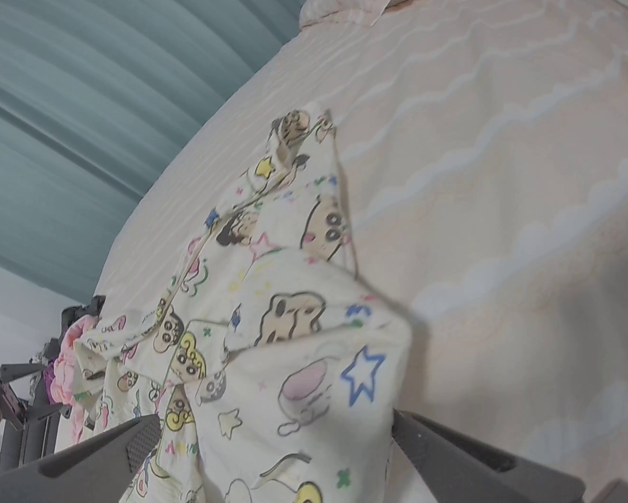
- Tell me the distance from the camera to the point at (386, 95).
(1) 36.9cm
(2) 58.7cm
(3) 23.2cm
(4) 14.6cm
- (3) 23.2cm
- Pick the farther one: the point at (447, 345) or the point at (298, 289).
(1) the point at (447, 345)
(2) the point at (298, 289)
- (2) the point at (298, 289)
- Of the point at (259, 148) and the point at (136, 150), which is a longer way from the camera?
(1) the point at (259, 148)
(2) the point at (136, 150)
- (2) the point at (136, 150)
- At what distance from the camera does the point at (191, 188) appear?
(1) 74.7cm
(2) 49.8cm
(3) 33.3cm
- (2) 49.8cm
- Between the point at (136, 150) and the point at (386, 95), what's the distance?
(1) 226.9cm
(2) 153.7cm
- (2) 153.7cm
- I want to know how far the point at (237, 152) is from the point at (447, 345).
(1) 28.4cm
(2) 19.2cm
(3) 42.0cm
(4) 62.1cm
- (3) 42.0cm
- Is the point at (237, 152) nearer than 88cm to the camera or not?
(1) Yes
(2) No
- (1) Yes
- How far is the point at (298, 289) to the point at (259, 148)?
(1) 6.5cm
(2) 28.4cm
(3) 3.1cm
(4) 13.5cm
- (2) 28.4cm
